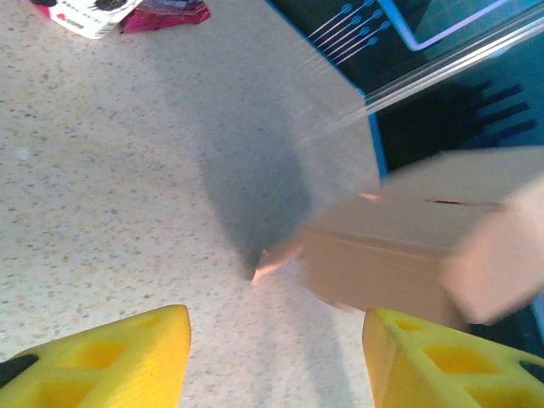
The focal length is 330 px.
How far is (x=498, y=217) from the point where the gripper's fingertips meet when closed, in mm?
121

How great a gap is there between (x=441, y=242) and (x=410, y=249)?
1.4cm

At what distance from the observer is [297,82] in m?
0.584

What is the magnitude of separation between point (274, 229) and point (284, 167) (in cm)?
10.3

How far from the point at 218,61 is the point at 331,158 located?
0.873 feet

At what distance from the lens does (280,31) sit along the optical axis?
23.48 inches

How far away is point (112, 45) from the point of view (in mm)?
314

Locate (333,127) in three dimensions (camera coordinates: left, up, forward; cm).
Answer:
(-12.0, 14.9, 64.5)

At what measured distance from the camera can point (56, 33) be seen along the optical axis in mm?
276

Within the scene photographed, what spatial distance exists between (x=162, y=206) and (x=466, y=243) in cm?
24.6

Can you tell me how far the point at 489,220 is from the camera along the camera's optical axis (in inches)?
5.95

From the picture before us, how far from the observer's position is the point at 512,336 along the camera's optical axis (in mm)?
595

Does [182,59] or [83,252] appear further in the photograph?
[182,59]

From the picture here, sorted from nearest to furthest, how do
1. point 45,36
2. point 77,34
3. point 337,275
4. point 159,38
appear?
point 337,275 → point 45,36 → point 77,34 → point 159,38

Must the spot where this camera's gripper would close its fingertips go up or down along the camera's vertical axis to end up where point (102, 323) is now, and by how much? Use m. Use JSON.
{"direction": "down", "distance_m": 0.053}

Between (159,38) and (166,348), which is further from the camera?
(159,38)

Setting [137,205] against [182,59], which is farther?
[182,59]

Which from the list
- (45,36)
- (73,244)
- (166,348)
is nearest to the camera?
(166,348)

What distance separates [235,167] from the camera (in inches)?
15.65

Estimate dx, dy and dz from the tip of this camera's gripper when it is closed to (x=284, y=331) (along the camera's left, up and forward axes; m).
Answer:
(-0.013, -0.112, 0.285)

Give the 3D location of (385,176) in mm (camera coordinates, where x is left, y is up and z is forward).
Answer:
(-280, 67, 815)

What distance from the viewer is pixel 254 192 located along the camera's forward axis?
0.410 meters

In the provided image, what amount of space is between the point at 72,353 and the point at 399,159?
2.812 ft

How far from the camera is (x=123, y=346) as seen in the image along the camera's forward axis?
0.230ft

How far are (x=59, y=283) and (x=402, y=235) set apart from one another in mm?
224

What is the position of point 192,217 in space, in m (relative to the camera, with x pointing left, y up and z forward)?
(0.079, -0.014, 0.328)

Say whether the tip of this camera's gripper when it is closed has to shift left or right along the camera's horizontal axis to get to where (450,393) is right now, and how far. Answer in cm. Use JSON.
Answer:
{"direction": "right", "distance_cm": 2.8}
